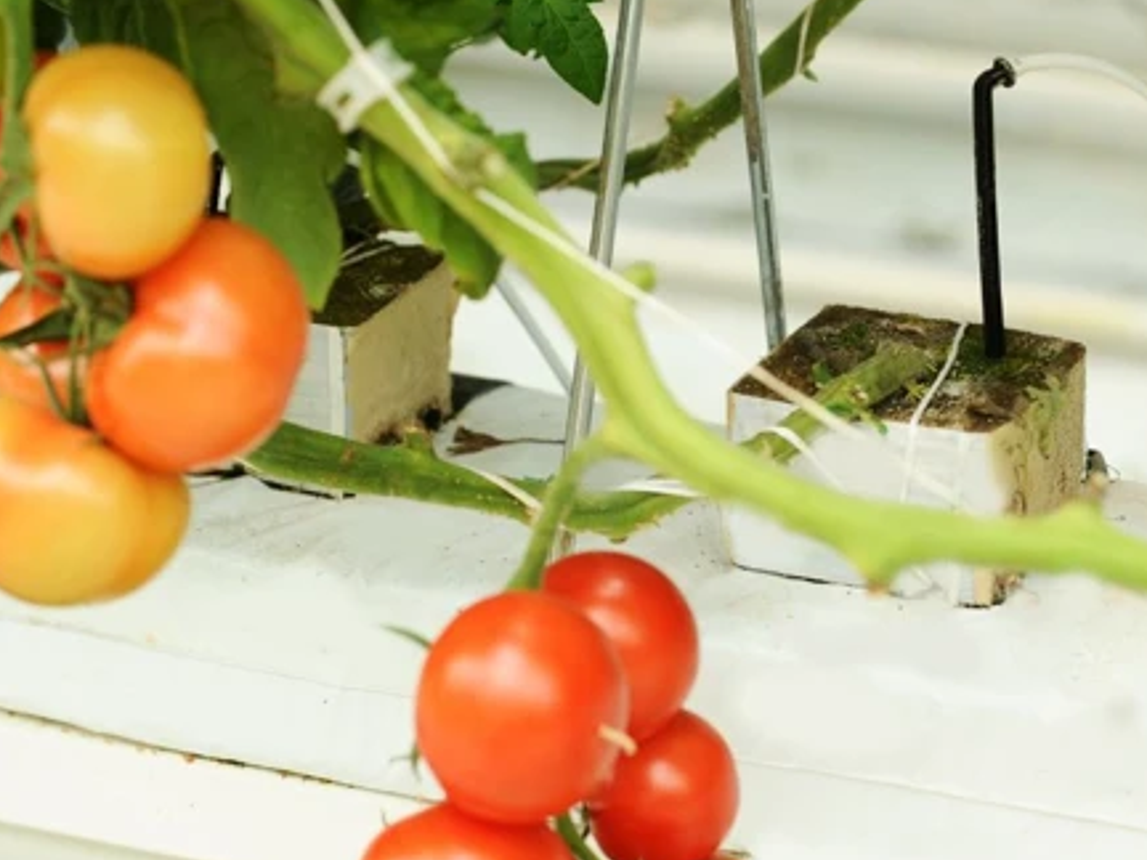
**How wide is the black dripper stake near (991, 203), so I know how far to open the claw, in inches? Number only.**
0.3

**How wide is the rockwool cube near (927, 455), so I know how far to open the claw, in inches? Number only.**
4.4

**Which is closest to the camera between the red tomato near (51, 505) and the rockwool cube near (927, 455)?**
red tomato

